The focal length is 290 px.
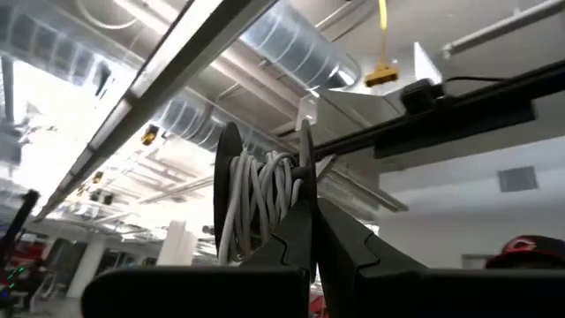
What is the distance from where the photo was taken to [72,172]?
10.812 ft

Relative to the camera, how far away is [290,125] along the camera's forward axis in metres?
3.11

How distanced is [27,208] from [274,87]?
189.2 centimetres

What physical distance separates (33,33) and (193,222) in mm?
3858

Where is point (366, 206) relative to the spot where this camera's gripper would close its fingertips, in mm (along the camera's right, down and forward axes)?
(1115, 592, 3791)

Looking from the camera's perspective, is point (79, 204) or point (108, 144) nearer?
point (108, 144)

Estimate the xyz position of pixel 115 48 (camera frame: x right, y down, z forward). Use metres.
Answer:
(-1.294, -0.866, 2.168)

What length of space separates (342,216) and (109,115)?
7.558 feet

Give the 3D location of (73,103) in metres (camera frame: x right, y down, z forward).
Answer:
(-2.340, -0.640, 3.147)

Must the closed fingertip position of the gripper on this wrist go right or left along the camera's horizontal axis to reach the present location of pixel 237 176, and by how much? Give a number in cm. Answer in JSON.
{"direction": "left", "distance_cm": 2.9}

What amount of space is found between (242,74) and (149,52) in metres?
0.77

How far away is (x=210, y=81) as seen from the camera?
2694 millimetres

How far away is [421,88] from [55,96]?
12.610 feet

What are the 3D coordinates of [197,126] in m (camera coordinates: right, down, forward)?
(-0.805, -0.320, 2.647)

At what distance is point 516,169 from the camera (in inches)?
114.42

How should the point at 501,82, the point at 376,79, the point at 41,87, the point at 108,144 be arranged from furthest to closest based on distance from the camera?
the point at 41,87, the point at 108,144, the point at 376,79, the point at 501,82

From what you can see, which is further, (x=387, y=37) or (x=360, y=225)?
(x=387, y=37)

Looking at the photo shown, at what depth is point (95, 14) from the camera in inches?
79.45

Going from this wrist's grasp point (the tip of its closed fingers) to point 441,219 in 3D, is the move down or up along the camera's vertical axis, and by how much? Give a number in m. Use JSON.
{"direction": "down", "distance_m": 0.650}

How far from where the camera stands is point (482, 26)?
181.8 cm

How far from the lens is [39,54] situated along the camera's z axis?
2.00 meters

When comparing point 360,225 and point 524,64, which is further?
point 524,64

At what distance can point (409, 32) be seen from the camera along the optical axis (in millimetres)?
1953

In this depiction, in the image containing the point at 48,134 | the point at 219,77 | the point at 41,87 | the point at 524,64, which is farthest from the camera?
the point at 48,134

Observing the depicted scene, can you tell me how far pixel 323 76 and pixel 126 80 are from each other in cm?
154.5

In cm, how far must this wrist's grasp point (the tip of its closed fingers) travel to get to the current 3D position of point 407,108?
41.6

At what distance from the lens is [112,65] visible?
2.17 m
